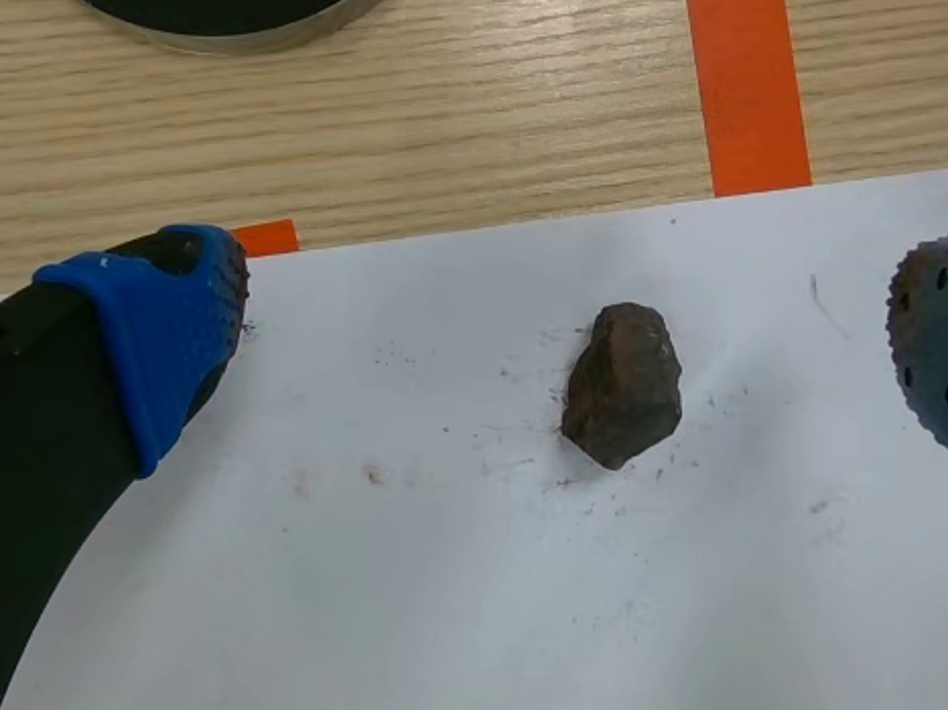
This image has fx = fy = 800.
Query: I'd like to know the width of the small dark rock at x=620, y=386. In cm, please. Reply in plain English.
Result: Width-wise, the small dark rock at x=620, y=386 comes in at 2.1 cm.
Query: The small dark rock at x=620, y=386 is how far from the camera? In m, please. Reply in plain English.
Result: The camera is separated from the small dark rock at x=620, y=386 by 0.135 m.
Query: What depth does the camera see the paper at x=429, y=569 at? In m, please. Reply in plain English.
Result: From where the picture was taken, the paper at x=429, y=569 is about 0.153 m away.
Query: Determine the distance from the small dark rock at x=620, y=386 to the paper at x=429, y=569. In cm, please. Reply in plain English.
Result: From the small dark rock at x=620, y=386 to the paper at x=429, y=569 it is 5.4 cm.
